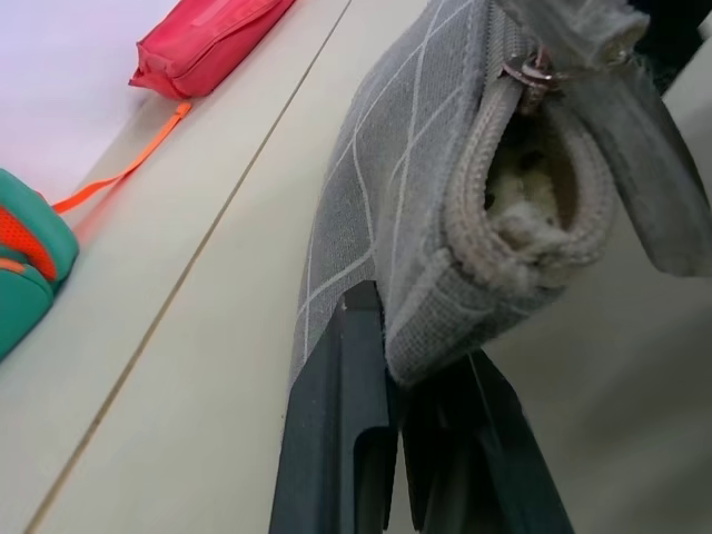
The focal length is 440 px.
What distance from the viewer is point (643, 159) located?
2.38 inches

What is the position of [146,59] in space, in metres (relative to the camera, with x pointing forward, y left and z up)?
(0.563, 0.271, 0.273)

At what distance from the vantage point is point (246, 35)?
1.595 feet

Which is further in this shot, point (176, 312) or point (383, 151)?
point (176, 312)

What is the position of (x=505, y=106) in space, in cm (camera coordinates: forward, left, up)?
(6.0, -2.1, 2.3)

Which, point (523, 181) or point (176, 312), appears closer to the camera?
point (523, 181)

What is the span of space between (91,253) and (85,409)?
0.639ft

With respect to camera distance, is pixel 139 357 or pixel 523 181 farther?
pixel 139 357

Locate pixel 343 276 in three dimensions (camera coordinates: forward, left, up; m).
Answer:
(0.113, 0.003, -0.002)

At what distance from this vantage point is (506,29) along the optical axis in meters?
0.07

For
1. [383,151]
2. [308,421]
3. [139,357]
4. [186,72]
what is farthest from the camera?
[186,72]

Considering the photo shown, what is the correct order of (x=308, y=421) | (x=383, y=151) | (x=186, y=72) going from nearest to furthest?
(x=308, y=421) < (x=383, y=151) < (x=186, y=72)

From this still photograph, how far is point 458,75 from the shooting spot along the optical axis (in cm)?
7.3

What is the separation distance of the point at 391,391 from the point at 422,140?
1.81 inches

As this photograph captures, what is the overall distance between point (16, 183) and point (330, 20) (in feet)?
1.03

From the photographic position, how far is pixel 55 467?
22.5 centimetres

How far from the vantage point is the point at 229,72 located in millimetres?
498

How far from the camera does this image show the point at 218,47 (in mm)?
471

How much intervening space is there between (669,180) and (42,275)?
438mm

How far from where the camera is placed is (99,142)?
58.7 centimetres

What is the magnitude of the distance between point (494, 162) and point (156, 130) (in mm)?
525

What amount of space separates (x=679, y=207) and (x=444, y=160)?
35 mm

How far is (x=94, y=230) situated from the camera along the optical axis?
1.386 feet
